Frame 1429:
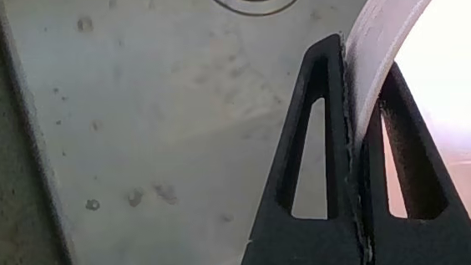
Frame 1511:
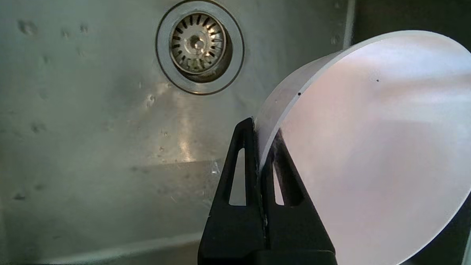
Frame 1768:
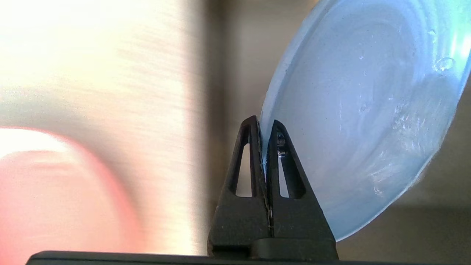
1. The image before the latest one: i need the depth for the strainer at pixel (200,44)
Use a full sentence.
Along the camera's viewing axis, the strainer at pixel (200,44) is 32.6 cm out.
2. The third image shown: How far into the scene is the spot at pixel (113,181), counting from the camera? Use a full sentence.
The range from the camera to the spot at pixel (113,181) is 22.4 cm.
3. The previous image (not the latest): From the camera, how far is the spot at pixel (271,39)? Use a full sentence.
The spot at pixel (271,39) appears at a camera distance of 36.9 cm.
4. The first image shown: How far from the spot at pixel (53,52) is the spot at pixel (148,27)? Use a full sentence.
A straight line from the spot at pixel (148,27) to the spot at pixel (53,52) would be 8.4 cm long.
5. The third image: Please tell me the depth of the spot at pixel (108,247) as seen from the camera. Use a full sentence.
Measured from the camera, the spot at pixel (108,247) is 23.6 cm away.
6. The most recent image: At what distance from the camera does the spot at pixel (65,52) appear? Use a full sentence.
The picture puts the spot at pixel (65,52) at a depth of 21.2 cm.
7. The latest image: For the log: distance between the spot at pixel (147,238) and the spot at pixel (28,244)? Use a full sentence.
The actual distance between the spot at pixel (147,238) and the spot at pixel (28,244) is close to 11.9 cm.
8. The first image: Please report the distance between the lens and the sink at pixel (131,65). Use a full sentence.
Seen from the camera, the sink at pixel (131,65) lies at a depth of 49.1 cm.
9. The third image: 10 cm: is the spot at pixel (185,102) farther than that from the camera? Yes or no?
Yes
